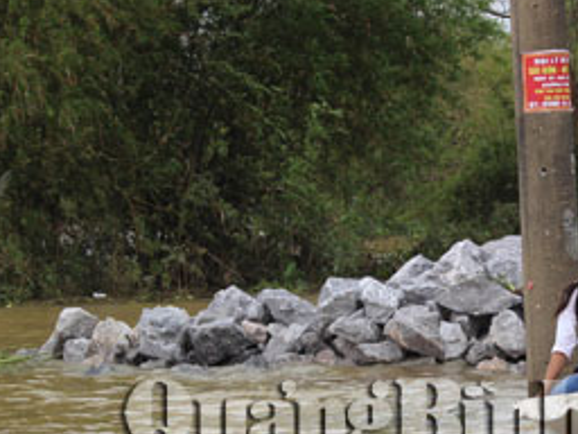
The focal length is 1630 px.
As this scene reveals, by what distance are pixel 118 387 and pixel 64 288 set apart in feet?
35.9

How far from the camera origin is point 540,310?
950 cm

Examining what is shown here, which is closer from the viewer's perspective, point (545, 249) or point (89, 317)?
point (545, 249)

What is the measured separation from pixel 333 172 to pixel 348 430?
722 inches

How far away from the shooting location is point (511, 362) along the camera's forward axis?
14.6m

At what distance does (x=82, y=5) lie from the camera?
22.9 meters

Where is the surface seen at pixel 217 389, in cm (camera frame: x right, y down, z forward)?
(-59, 144, 1372)

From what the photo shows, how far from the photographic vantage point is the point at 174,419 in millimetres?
11917

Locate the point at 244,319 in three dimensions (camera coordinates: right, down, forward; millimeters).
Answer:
(-439, 1032, 16510)

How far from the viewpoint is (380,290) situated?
51.8 ft

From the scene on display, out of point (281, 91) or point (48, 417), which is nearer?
point (48, 417)

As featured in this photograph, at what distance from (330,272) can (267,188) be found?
1.77 m

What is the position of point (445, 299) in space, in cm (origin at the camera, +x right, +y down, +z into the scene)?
(149, 78, 1554)

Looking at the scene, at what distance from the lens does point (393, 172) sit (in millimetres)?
30382

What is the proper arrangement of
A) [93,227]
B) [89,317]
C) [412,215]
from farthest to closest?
[412,215]
[93,227]
[89,317]

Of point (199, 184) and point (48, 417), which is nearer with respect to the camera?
point (48, 417)

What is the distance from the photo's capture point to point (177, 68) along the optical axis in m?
26.7

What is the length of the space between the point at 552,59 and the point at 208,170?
17.7 metres

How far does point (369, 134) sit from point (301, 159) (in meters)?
1.54

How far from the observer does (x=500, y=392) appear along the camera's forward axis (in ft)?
42.0

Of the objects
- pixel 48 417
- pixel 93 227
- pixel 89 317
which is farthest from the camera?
pixel 93 227

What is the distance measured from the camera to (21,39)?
73.7 ft

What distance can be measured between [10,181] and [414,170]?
30.0 ft
